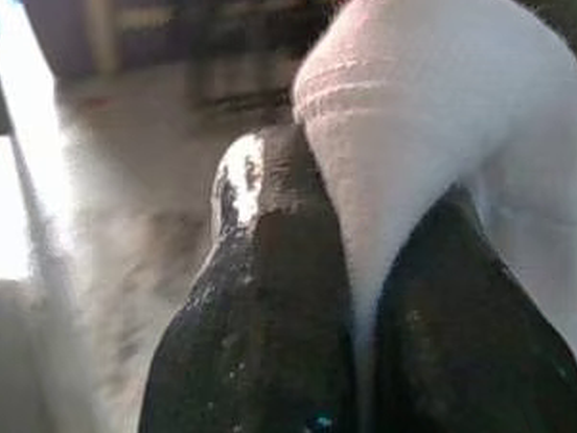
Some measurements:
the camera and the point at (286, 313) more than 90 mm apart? No
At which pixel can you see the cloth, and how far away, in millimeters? (430, 69), 77 mm
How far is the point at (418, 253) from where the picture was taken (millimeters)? 66 mm
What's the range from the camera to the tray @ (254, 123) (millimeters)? Not found
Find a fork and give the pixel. Not in frame
